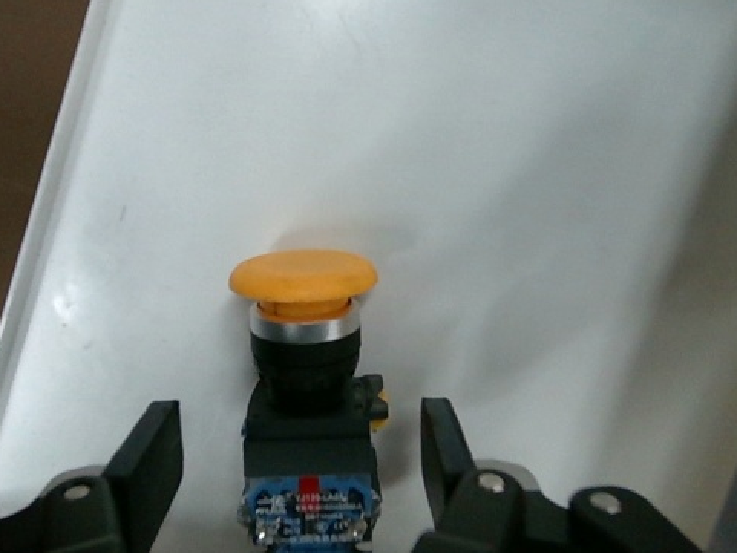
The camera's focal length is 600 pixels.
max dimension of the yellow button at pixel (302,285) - 1.5 inches
